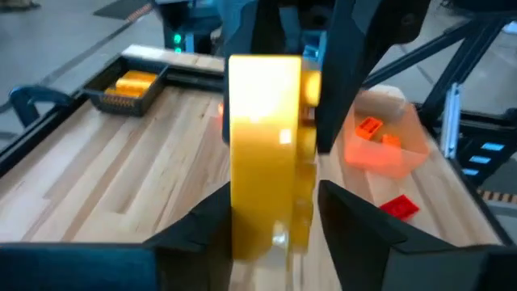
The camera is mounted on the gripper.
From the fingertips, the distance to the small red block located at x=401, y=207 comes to 34.1 centimetres.
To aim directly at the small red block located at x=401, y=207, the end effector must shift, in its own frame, down.
